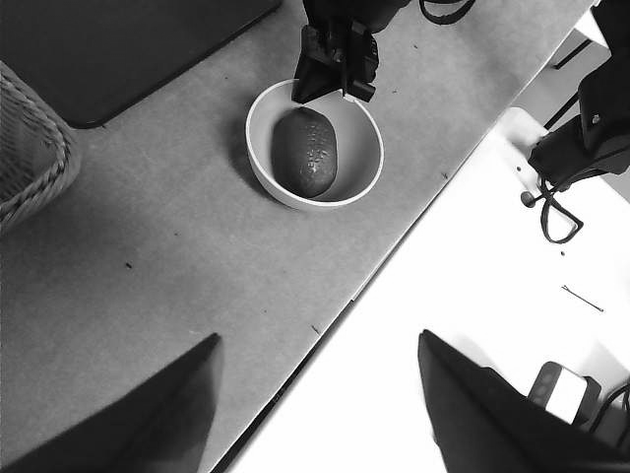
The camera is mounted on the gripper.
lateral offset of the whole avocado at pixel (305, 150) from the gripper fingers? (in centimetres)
1.5 cm to the left.
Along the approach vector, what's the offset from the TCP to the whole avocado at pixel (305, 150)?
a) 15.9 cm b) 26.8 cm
b
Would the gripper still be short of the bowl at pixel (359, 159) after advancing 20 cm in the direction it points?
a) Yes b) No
a
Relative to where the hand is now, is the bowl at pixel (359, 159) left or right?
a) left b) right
b
